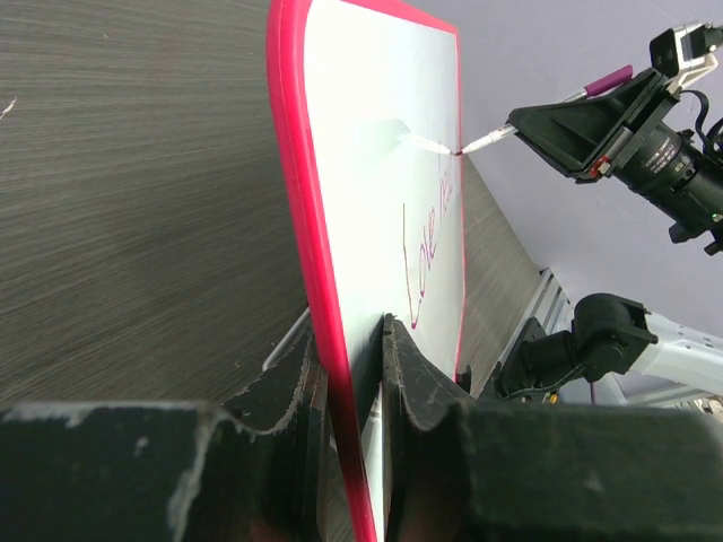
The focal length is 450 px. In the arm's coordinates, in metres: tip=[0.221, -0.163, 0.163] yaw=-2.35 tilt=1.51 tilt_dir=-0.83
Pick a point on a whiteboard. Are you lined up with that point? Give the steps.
Whiteboard: pixel (375, 200)
Where the gripper would land if lowered vertically: (352, 327)
Error right in the picture ≈ -0.018 m (as if seen from straight overhead; perspective puts the point's pixel right of the landing spot)
Error up in the picture ≈ 0.024 m
Picture right, in the arm's axes = (cos(yaw), sin(yaw)) = (cos(-2.35), sin(-2.35)) = (-0.703, -0.711)
Picture up, in the arm's axes = (-sin(yaw), cos(yaw)) = (0.711, -0.703)
Move = error right * picture right + error up * picture up = -0.018 * (-0.703, -0.711) + 0.024 * (0.711, -0.703) = (0.030, -0.004) m
Goal = tip + move = (0.221, -0.163) + (0.030, -0.004) = (0.251, -0.167) m
Distance to move = sqrt(0.030^2 + (-0.004)^2) = 0.030 m
Lined up (within 0.02 m)? 0.030 >= 0.02, so no
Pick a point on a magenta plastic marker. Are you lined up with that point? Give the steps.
Magenta plastic marker: pixel (621, 76)
Where the gripper would land if lowered vertically: (352, 327)
Error right in the picture ≈ 0.230 m
Error up in the picture ≈ 0.293 m
Picture right, in the arm's axes = (cos(yaw), sin(yaw)) = (cos(-2.35), sin(-2.35)) = (-0.703, -0.711)
Picture up, in the arm's axes = (-sin(yaw), cos(yaw)) = (0.711, -0.703)
Move = error right * picture right + error up * picture up = 0.230 * (-0.703, -0.711) + 0.293 * (0.711, -0.703) = (0.047, -0.370) m
Goal = tip + move = (0.221, -0.163) + (0.047, -0.370) = (0.268, -0.533) m
Distance to move = sqrt(0.047^2 + (-0.370)^2) = 0.373 m
Lined up (within 0.02 m)? 0.373 >= 0.02, so no
